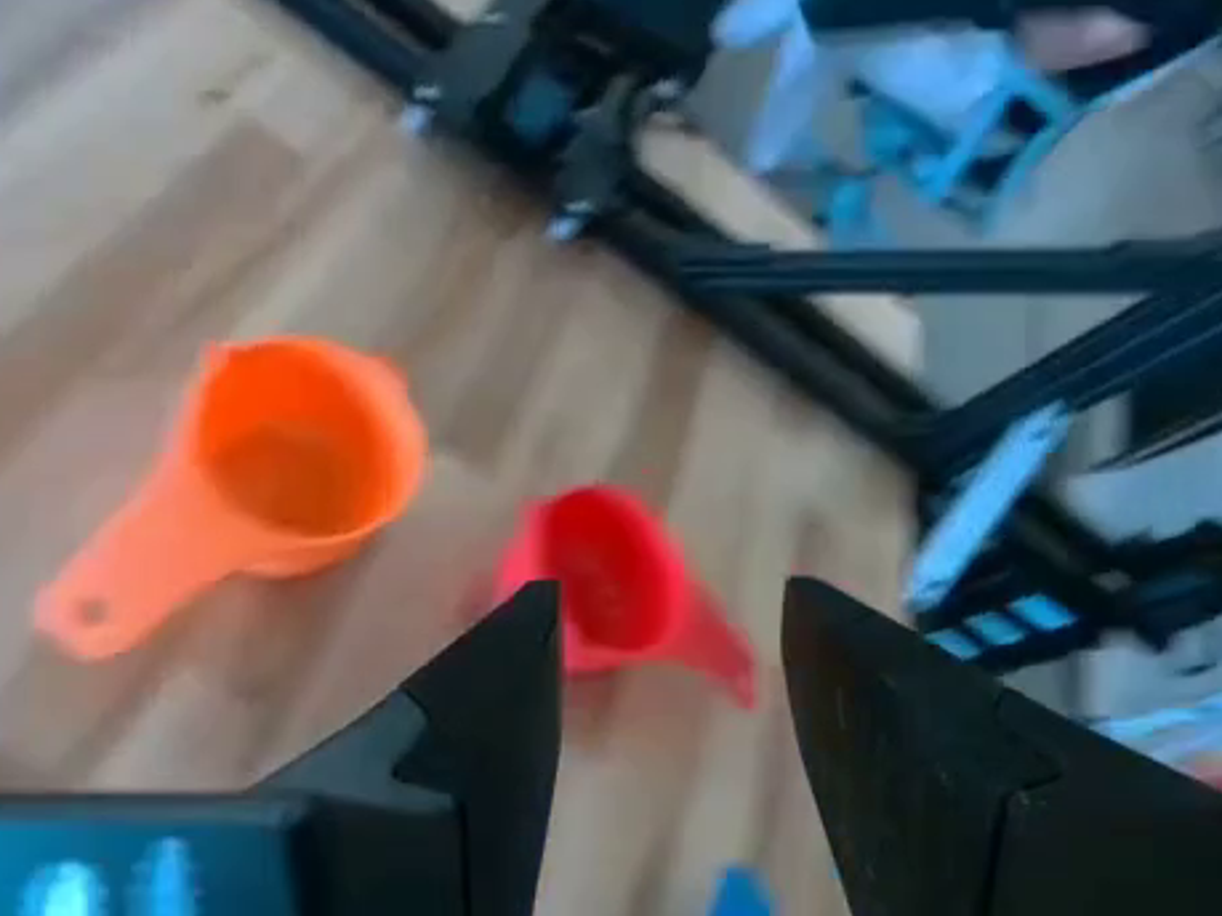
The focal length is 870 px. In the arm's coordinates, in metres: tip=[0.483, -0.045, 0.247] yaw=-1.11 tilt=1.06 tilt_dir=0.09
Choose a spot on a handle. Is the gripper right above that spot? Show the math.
Handle: at (163, 552)
Spot straight below the gripper: (224, 891)
Offset right in the image ≈ -0.052 m
Offset up in the image ≈ 0.088 m
Image right, in the arm's axes = (cos(yaw), sin(yaw)) = (cos(-1.11), sin(-1.11)) = (0.445, -0.896)
Image up, in the arm's axes = (-sin(yaw), cos(yaw)) = (0.896, 0.445)
Move = offset right × image right + offset up × image up = -0.052 × (0.445, -0.896) + 0.088 × (0.896, 0.445) = (0.056, 0.086) m
Target = tip + move = (0.483, -0.045) + (0.056, 0.086) = (0.539, 0.041) m
Length of the move = √(0.056² + 0.086²) = 0.103 m
Lined up (within 0.02 m)? 0.103 ≥ 0.02, so no
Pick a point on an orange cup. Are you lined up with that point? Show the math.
Orange cup: at (288, 464)
Spot straight below the gripper: (224, 891)
Offset right in the image ≈ -0.014 m (measured in the arm's xy plane; from this camera angle, the point appears right of the landing spot)
Offset up in the image ≈ 0.162 m
Image right, in the arm's axes = (cos(yaw), sin(yaw)) = (cos(-1.11), sin(-1.11)) = (0.445, -0.896)
Image up, in the arm's axes = (-sin(yaw), cos(yaw)) = (0.896, 0.445)
Move = offset right × image right + offset up × image up = -0.014 × (0.445, -0.896) + 0.162 × (0.896, 0.445) = (0.139, 0.085) m
Target = tip + move = (0.483, -0.045) + (0.139, 0.085) = (0.622, 0.040) m
Length of the move = √(0.139² + 0.085²) = 0.163 m
Lined up (within 0.02 m)? 0.163 ≥ 0.02, so no
